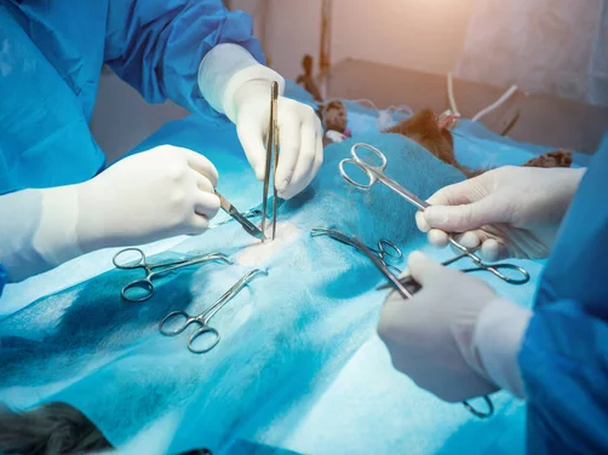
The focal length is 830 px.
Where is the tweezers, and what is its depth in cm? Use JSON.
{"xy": [271, 163], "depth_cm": 83.5}
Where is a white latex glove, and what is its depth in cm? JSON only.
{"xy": [104, 211], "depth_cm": 72.5}
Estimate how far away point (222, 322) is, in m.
0.718
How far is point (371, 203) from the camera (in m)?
0.846
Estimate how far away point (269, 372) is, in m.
0.668
